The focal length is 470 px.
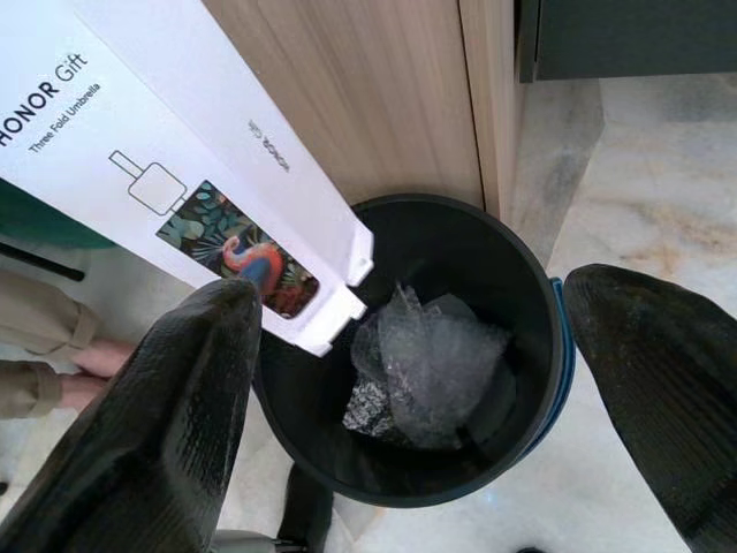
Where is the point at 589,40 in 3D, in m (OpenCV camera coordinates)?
(0.222, -0.234, 0.462)

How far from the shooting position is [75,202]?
0.212 metres

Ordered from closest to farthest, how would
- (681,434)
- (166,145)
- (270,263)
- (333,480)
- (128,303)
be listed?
(681,434) → (166,145) → (270,263) → (333,480) → (128,303)

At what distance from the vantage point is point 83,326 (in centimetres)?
72.6

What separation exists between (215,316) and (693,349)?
71 millimetres

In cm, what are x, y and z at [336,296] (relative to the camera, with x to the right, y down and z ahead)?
(-2.3, 1.7, 35.6)

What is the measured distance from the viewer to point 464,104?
0.353 meters

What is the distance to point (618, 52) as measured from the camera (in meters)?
0.469

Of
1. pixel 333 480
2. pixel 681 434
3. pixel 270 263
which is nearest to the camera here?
pixel 681 434

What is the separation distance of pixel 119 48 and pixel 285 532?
61.7 centimetres

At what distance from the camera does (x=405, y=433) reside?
0.585 metres

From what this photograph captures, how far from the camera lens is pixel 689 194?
0.659 metres

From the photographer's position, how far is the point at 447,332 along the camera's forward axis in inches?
24.66

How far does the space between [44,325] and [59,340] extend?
39mm

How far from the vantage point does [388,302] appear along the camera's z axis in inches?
25.54

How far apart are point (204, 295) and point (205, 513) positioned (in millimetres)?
36

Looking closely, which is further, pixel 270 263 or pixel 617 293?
pixel 270 263

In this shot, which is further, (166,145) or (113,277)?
(113,277)

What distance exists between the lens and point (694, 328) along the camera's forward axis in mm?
66

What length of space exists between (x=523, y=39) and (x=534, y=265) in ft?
0.806

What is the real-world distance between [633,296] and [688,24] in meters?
0.491

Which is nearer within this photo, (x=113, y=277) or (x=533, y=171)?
(x=533, y=171)

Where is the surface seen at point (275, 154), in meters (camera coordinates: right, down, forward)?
(-0.054, -0.071, 0.275)
